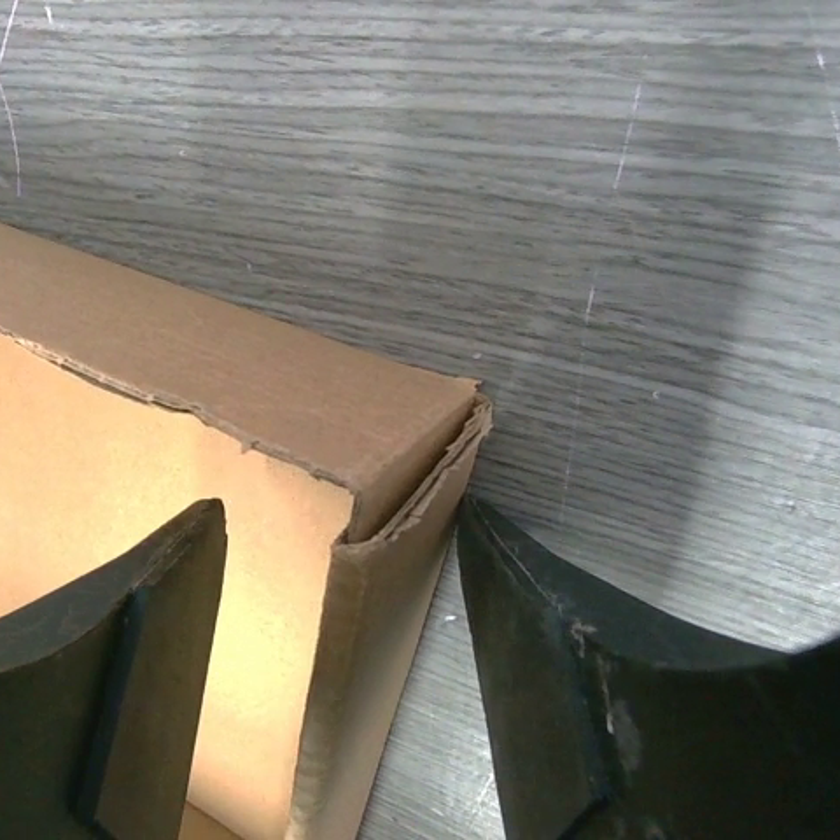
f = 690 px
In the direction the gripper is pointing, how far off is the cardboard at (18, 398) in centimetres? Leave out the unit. 5.5
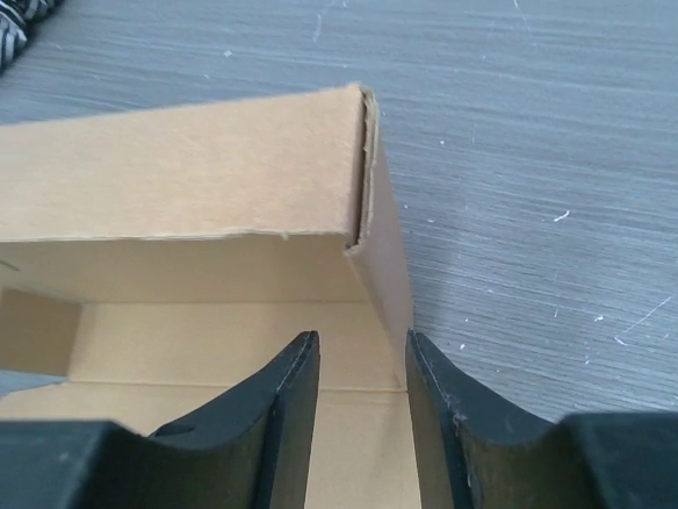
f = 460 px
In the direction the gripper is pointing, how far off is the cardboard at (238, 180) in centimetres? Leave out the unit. 3.6
